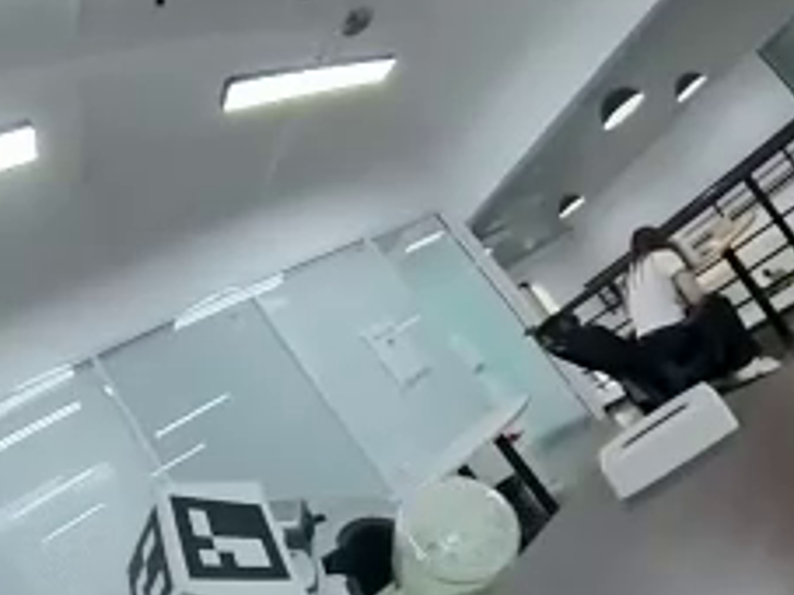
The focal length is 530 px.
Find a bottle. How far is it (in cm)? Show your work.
Pixel: (456, 540)
Edges: (397, 544), (519, 544)
Span in pixels = 519 − 397 = 122 px
True span ≈ 6.3 cm
Distance from the camera = focal length × true span / span in pixels = 530 × 6.3 / 122 = 27.4 cm
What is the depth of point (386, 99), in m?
4.662
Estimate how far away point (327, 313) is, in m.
3.778
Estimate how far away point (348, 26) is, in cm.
262.5
